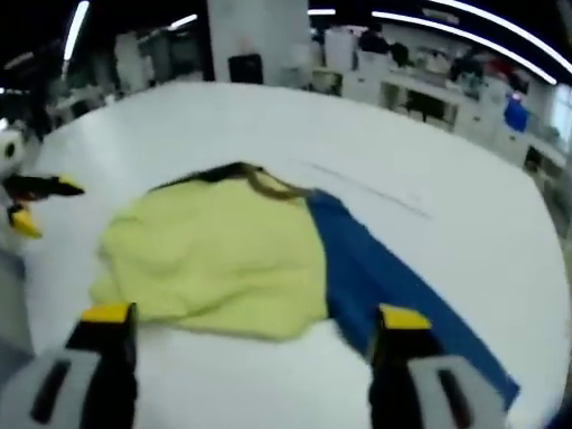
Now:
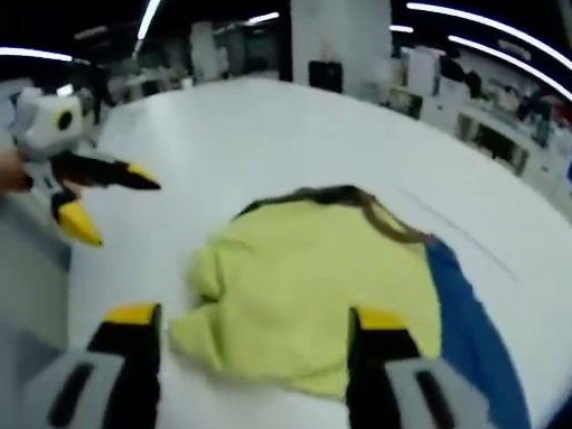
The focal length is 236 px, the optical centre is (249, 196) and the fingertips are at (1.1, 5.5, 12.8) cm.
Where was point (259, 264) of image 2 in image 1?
[152, 236]
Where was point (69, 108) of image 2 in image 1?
[12, 139]
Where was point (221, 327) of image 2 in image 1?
[122, 285]
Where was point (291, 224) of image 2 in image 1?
[180, 201]
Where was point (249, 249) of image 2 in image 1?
[140, 224]
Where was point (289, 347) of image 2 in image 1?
[180, 293]
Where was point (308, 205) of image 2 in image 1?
[196, 184]
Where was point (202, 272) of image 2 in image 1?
[106, 248]
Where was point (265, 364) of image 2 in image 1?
[157, 306]
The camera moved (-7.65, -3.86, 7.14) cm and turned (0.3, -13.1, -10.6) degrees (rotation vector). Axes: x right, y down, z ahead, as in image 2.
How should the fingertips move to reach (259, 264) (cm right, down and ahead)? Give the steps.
Same point in image 1: (152, 236)
Lens distortion: too large to triangulate
Depth: about 21.7 cm
Right of the camera: about 0.9 cm
Down from the camera: about 6.5 cm
Offset = (right, down, depth) - fingertips = (0.9, 6.5, 21.7) - (1.1, 5.5, 12.8) = (-0.2, 1.0, 8.9) cm
Between the fingers? no
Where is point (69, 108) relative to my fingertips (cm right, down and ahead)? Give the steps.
Same point in image 1: (12, 139)
Lens distortion: too large to triangulate
Depth: about 18.7 cm
Right of the camera: about -19.5 cm
Down from the camera: about -9.7 cm
Offset = (right, down, depth) - fingertips = (-19.5, -9.7, 18.7) - (1.1, 5.5, 12.8) = (-20.6, -15.2, 5.9) cm
Between the fingers? no
